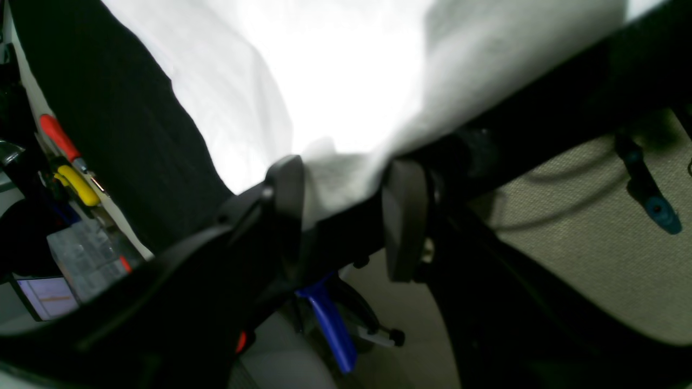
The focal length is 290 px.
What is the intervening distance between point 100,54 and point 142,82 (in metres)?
0.06

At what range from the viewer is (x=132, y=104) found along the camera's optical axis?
23.5 cm

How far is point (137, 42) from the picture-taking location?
18.7cm

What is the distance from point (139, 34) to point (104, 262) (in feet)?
1.20

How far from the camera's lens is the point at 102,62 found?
23.2cm

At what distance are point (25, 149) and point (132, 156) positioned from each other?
13.29 inches

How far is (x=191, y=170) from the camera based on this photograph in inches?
8.93

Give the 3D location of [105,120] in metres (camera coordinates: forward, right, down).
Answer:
(0.284, -0.240, -0.075)

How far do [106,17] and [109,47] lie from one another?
0.02 m

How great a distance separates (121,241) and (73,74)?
0.22m

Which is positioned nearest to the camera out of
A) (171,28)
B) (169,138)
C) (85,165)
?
(171,28)

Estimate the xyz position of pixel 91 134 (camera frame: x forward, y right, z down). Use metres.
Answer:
(0.324, -0.291, -0.070)

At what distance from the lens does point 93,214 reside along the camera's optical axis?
0.41m

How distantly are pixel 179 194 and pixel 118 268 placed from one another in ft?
0.81

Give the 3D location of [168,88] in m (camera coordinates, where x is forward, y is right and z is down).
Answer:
(0.190, -0.119, -0.071)

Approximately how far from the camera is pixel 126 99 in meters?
0.24

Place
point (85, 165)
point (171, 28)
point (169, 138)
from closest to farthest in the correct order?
point (171, 28) → point (169, 138) → point (85, 165)

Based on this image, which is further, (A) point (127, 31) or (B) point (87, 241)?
(B) point (87, 241)

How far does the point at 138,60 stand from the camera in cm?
19.6

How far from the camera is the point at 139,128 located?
249mm

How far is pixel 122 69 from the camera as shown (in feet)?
0.71

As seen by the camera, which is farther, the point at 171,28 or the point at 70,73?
the point at 70,73
